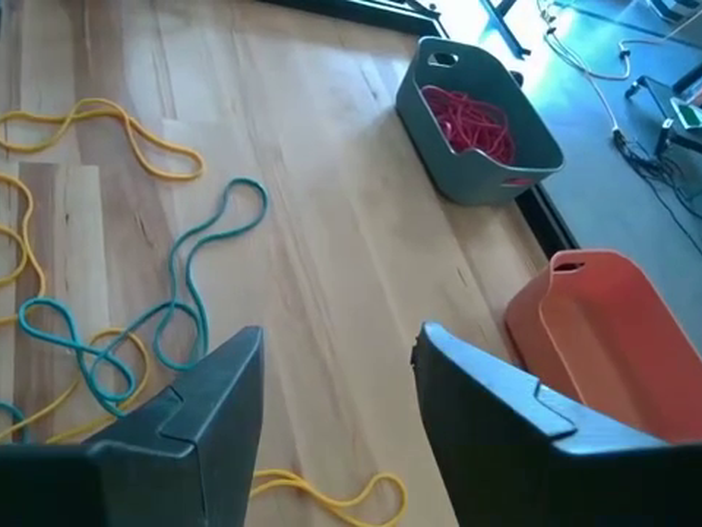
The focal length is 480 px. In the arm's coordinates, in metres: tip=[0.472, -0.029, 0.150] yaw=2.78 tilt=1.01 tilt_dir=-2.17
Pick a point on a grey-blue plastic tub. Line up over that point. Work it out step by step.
Grey-blue plastic tub: pixel (438, 125)
Spot straight below the gripper: (213, 473)
Error right in the image ≈ 0.151 m
Error up in the image ≈ 0.270 m
Image right, in the arm's axes = (cos(yaw), sin(yaw)) = (cos(2.78), sin(2.78)) = (-0.935, 0.354)
Image up, in the arm's axes = (-sin(yaw), cos(yaw)) = (-0.354, -0.935)
Move = error right * image right + error up * image up = 0.151 * (-0.935, 0.354) + 0.270 * (-0.354, -0.935) = (-0.237, -0.199) m
Goal = tip + move = (0.472, -0.029) + (-0.237, -0.199) = (0.235, -0.228) m
Length of the move = sqrt((-0.237)^2 + (-0.199)^2) = 0.309 m
Lined up before the move (within 0.02 m)? 0.309 >= 0.02, so no
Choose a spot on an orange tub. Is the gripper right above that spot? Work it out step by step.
Orange tub: pixel (620, 344)
Spot straight below the gripper: (213, 473)
Error right in the image ≈ 0.301 m
Error up in the image ≈ 0.106 m
Image right, in the arm's axes = (cos(yaw), sin(yaw)) = (cos(2.78), sin(2.78)) = (-0.935, 0.354)
Image up, in the arm's axes = (-sin(yaw), cos(yaw)) = (-0.354, -0.935)
Move = error right * image right + error up * image up = 0.301 * (-0.935, 0.354) + 0.106 * (-0.354, -0.935) = (-0.319, 0.007) m
Goal = tip + move = (0.472, -0.029) + (-0.319, 0.007) = (0.153, -0.022) m
Length of the move = sqrt((-0.319)^2 + 0.007^2) = 0.319 m
Lined up (within 0.02 m)? 0.319 >= 0.02, so no
